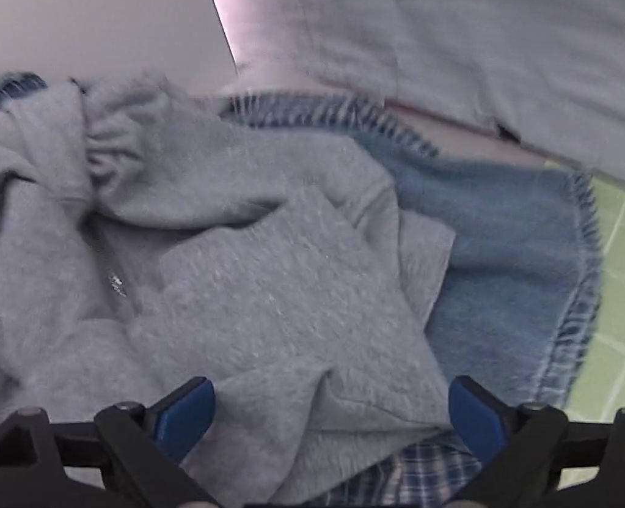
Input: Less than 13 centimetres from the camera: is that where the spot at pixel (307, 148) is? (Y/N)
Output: N
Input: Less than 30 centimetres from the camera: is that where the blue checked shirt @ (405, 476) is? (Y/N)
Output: Y
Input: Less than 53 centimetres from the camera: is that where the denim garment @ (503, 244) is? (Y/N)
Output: Y
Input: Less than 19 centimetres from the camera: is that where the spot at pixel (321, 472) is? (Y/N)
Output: Y
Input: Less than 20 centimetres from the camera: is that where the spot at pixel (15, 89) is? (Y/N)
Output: N
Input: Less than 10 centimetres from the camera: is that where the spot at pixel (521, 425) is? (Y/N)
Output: Y
